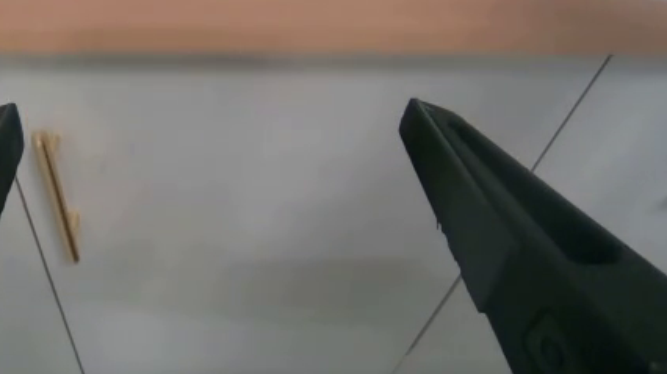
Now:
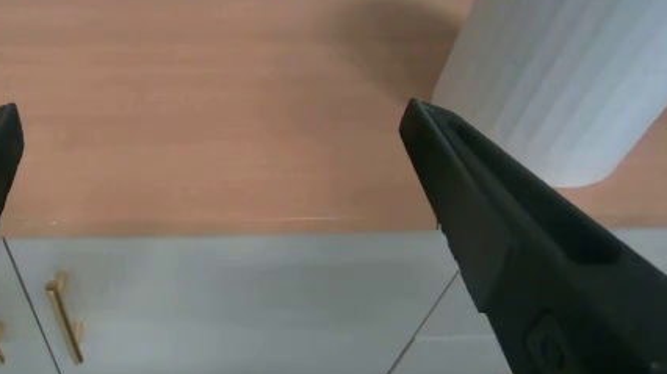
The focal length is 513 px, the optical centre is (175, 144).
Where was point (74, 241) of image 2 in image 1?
[71, 54]
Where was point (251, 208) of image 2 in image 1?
[302, 14]
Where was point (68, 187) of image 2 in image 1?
out of view
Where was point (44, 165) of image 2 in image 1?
out of view
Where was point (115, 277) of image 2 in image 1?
[125, 130]
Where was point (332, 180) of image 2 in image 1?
out of view
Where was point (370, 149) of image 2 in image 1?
out of view
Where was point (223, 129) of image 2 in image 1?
out of view
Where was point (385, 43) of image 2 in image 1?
out of view
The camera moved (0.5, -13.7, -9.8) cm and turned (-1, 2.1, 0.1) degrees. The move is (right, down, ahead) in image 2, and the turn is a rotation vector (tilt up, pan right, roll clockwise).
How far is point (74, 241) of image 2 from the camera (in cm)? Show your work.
Match in image 1: (71, 54)
Lens distortion: small
With the camera's turn undone = (71, 54) rotated by (1, -2.1, -0.1) degrees = (51, 44)
Shift in y = 44 - 241 = -197 px
Pixels from centre = 44 - 144 = -100 px
Depth = (focal length * move down - pixels from centre * move ahead) / shift = (513 * (-13.7) - (-100) * (-9.8)) / (-197) = (-7028.1 - 980) / (-197) = -8008.1 / (-197) = 40.7 cm
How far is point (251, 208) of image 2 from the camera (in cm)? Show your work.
Match in image 1: (302, 14)
Lens distortion: small
With the camera's turn undone = (302, 14) rotated by (1, -2.1, -0.1) degrees = (283, 5)
Shift in y = 5 - 208 = -203 px
Pixels from centre = 5 - 144 = -139 px
Depth = (focal length * move down - pixels from centre * move ahead) / shift = (513 * (-13.7) - (-139) * (-9.8)) / (-203) = (-7028.1 - 1362.2) / (-203) = -8390.3 / (-203) = 41.3 cm
